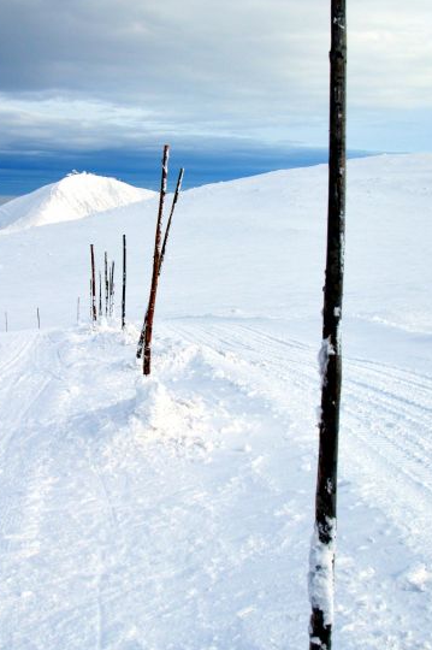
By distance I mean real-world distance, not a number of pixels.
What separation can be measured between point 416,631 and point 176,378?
894 centimetres

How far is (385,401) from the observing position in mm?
11031

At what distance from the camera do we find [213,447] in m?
8.82

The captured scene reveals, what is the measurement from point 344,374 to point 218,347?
4.92 m

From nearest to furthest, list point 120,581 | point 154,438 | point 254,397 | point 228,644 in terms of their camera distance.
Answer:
point 228,644 < point 120,581 < point 154,438 < point 254,397

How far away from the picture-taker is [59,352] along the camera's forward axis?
55.9 ft

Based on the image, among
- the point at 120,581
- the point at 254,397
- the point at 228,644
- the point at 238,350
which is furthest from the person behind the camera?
the point at 238,350

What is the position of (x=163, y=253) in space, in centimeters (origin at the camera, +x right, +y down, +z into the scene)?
(-109, -147, 1315)

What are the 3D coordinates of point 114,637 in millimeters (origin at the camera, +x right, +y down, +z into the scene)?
(-719, 2170, 4694)

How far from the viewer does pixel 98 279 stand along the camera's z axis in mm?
38839

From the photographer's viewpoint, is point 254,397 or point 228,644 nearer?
point 228,644

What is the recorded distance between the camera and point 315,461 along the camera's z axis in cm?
834

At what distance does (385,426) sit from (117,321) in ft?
54.3

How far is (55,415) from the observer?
10386 mm

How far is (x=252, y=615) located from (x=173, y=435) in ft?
13.8

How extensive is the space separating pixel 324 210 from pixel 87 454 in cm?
4664

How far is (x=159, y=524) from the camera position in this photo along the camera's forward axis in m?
6.50

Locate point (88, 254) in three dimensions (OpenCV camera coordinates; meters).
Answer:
(-9.51, -5.21, 47.24)

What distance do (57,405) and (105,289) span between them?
24.2 metres

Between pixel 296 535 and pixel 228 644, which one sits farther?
pixel 296 535

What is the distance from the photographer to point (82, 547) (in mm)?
6021

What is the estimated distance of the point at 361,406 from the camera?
10.7m
